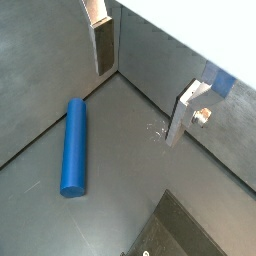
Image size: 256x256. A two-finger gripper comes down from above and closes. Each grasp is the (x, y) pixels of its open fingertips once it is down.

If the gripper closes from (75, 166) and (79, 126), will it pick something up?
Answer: No

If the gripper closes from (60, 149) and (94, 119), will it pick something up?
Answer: Yes

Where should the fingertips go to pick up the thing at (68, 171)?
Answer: [[62, 148], [92, 145]]

